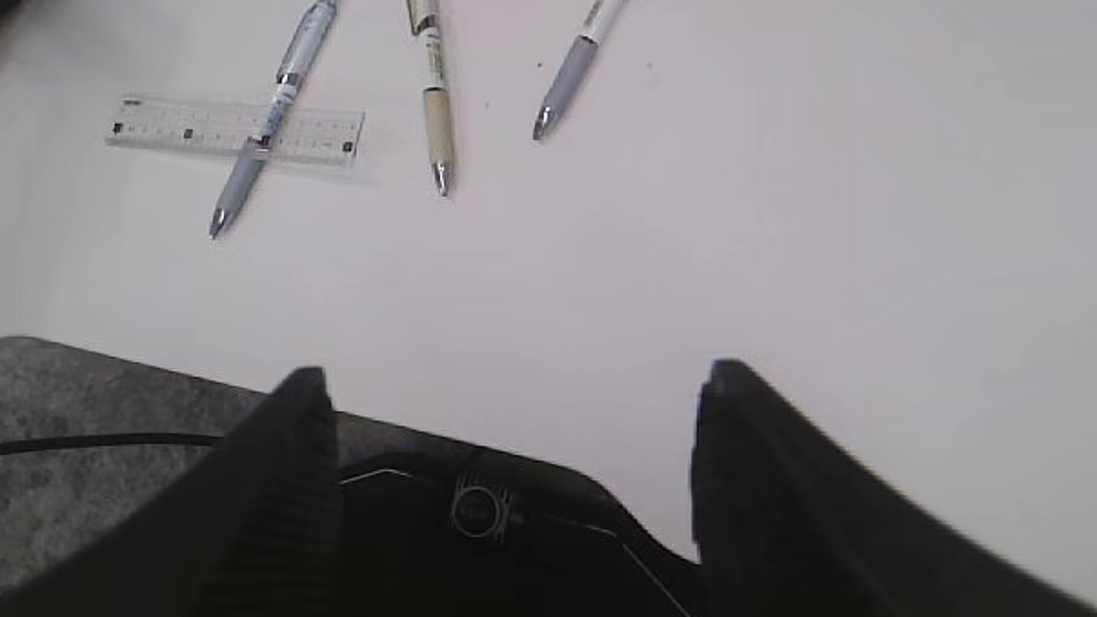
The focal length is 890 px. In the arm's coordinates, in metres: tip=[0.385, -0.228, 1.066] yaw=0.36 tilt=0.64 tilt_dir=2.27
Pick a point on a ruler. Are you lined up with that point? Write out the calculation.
Ruler: at (188, 126)
Going straight down, the gripper lands at: (657, 367)
Error right in the picture ≈ -0.248 m
Error up in the picture ≈ 0.132 m
Picture right, in the arm's axes = (cos(yaw), sin(yaw)) = (cos(0.36), sin(0.36)) = (0.936, 0.352)
Picture up, in the arm's axes = (-sin(yaw), cos(yaw)) = (-0.352, 0.936)
Move = error right * picture right + error up * picture up = -0.248 * (0.936, 0.352) + 0.132 * (-0.352, 0.936) = (-0.279, 0.036) m
Target = tip + move = (0.385, -0.228) + (-0.279, 0.036) = (0.106, -0.192) m
Distance to move = sqrt((-0.279)^2 + 0.036^2) = 0.281 m
Lined up (within 0.02 m)? 0.281 >= 0.02, so no
